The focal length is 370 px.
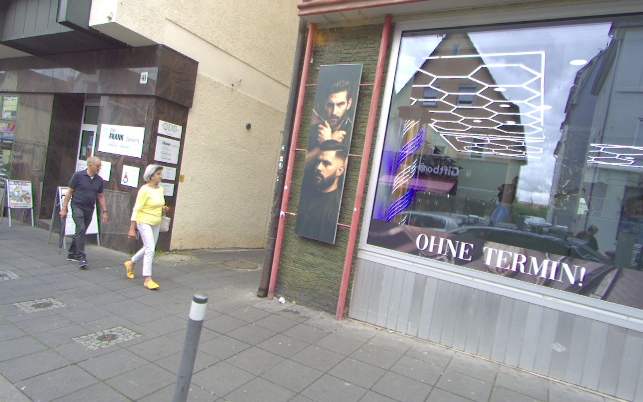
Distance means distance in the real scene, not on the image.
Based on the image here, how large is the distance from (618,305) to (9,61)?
13.5 meters

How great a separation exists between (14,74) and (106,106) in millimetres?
4295

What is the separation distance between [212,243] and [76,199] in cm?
305

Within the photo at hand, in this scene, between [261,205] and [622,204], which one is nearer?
[261,205]

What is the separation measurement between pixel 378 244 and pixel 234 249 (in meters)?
5.29

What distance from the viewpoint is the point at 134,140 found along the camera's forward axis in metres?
6.92

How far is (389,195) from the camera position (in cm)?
475

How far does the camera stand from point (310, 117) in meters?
4.91

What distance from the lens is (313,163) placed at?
4.71 meters

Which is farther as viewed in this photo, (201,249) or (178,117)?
(201,249)

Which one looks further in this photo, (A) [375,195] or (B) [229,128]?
(B) [229,128]

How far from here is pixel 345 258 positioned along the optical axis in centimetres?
440

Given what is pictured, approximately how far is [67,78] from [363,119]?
725cm

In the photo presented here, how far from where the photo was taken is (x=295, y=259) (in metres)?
4.88

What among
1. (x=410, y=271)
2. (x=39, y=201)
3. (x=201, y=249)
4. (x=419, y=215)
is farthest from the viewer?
(x=39, y=201)

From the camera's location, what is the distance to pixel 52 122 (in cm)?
862

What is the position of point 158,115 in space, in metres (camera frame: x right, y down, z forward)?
(-2.94, -1.48, 6.73)

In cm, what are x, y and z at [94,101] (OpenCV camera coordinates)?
(-543, -228, 892)

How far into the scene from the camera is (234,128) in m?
8.37

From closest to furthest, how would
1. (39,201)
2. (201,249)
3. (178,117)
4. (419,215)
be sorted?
(419,215)
(178,117)
(201,249)
(39,201)

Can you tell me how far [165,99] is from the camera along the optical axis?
6749 mm

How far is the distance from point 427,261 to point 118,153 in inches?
241

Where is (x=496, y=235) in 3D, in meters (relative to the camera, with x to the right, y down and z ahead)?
(1.87, 0.35, 3.97)
